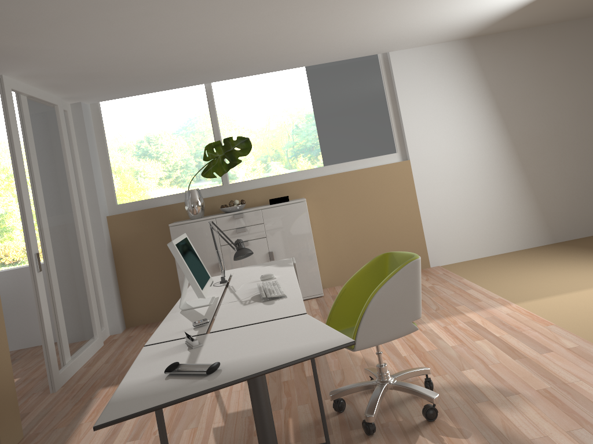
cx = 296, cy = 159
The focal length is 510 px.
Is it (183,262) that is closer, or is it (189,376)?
(189,376)

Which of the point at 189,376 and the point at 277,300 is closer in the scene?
the point at 189,376

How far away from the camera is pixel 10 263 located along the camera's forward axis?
1175 centimetres

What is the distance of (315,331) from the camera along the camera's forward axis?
219cm

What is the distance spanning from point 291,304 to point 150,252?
3.60 m

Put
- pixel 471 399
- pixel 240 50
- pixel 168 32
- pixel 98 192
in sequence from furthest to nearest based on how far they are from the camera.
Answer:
1. pixel 98 192
2. pixel 240 50
3. pixel 168 32
4. pixel 471 399

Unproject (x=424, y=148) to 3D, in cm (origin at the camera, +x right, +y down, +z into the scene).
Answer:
(153, -13, 611)

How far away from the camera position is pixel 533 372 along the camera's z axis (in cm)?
294

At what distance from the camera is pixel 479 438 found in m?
2.38

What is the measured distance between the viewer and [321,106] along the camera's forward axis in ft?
20.3

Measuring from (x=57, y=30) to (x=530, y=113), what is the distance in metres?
5.24

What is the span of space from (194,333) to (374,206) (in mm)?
3829

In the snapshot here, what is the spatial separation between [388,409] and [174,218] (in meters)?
3.71

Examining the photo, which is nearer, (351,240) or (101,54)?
(101,54)

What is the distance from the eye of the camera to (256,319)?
101 inches

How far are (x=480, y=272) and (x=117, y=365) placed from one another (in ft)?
12.2

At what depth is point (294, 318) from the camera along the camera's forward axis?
8.01 feet

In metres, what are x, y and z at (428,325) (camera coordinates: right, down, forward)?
(1.05, 1.33, 4.06)

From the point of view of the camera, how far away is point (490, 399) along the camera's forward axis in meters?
2.73

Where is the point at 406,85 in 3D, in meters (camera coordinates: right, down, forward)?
(1.32, -0.89, 6.13)

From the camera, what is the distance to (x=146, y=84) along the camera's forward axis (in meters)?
5.49

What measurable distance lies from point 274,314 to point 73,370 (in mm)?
2874

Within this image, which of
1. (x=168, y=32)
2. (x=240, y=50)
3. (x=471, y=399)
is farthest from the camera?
(x=240, y=50)
